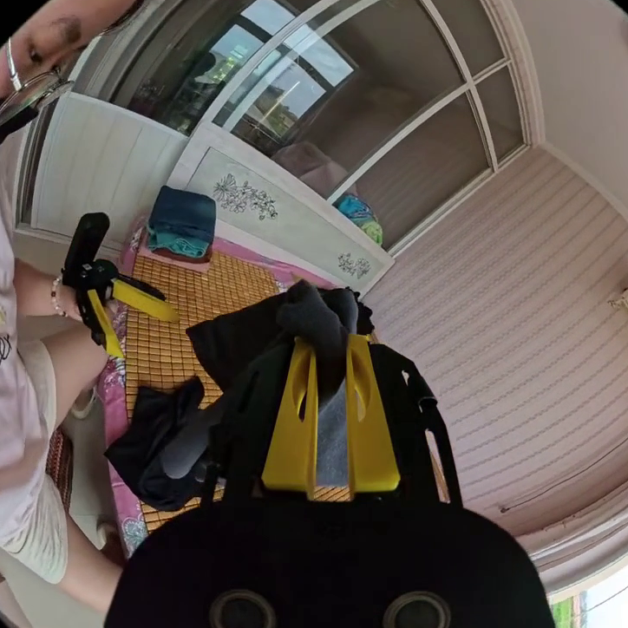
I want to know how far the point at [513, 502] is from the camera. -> 112.5 cm
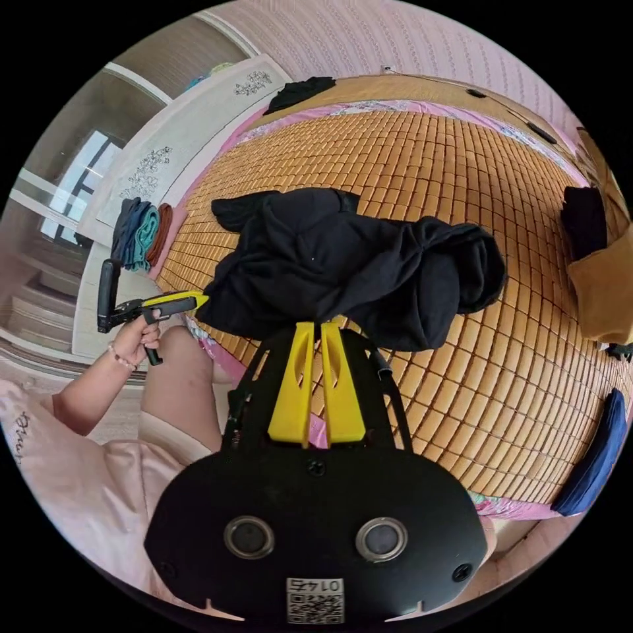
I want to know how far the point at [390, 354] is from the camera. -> 21.8 cm
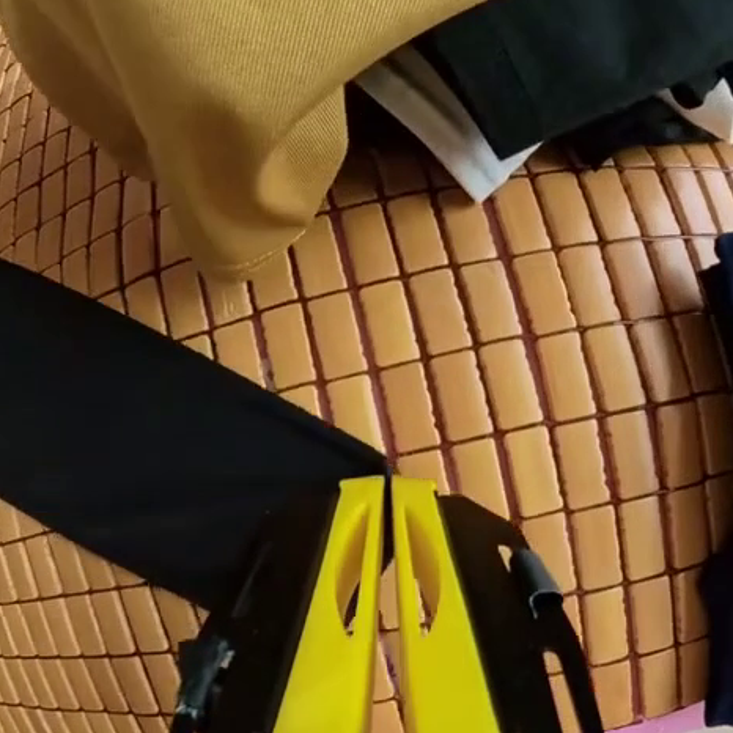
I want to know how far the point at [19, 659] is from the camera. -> 20.7 cm
